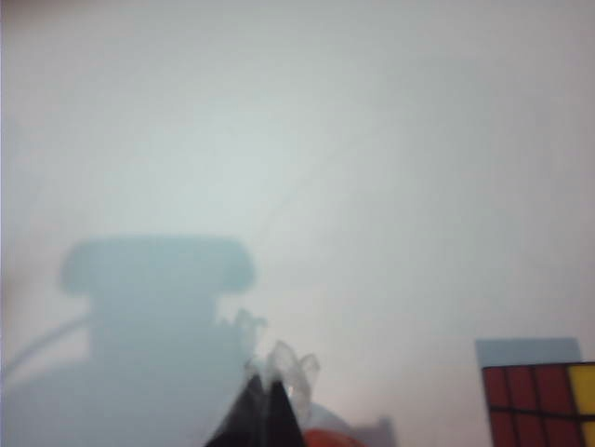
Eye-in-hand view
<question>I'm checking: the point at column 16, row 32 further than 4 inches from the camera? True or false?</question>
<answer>True.</answer>
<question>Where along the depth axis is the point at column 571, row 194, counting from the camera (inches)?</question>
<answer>9.9 inches.</answer>
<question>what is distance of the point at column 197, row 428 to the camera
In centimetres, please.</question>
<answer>17.9 centimetres.</answer>
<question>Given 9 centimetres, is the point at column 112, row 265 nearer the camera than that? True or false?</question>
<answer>False.</answer>
